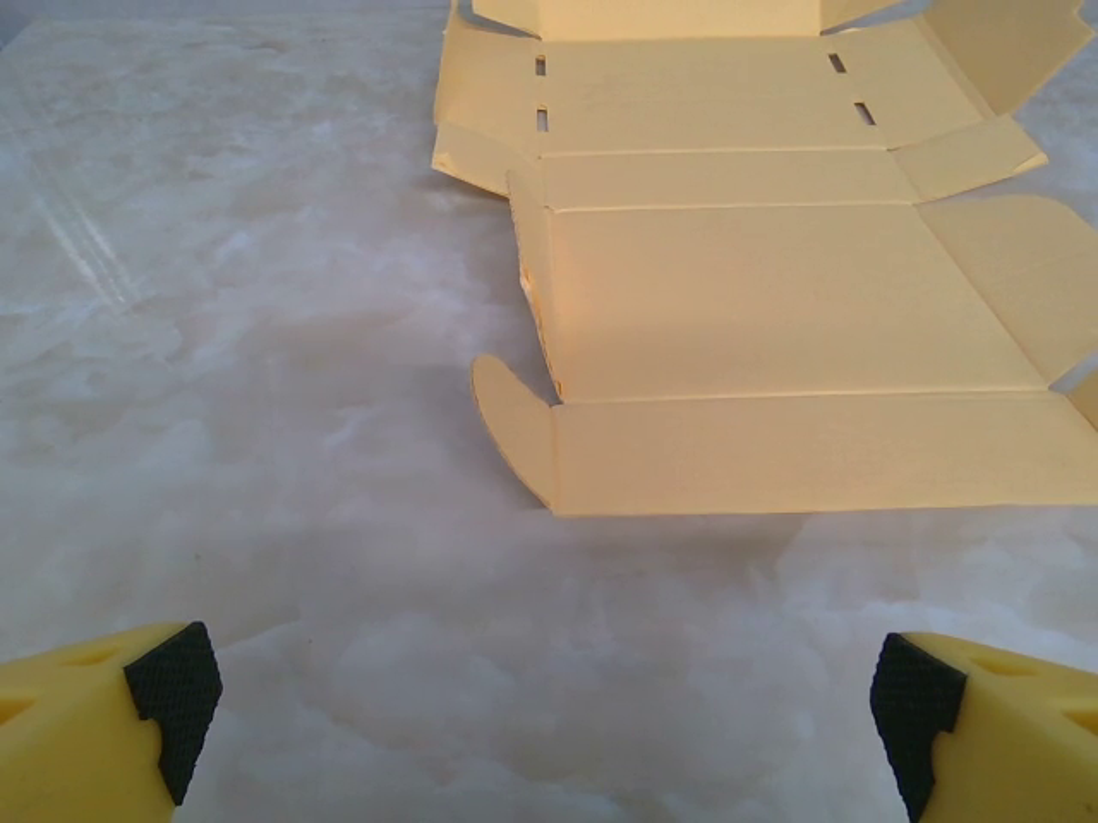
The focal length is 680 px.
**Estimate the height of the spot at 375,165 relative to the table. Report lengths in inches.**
About 0.0 inches.

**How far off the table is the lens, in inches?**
About 6.1 inches.

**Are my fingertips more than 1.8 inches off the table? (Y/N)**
Y.

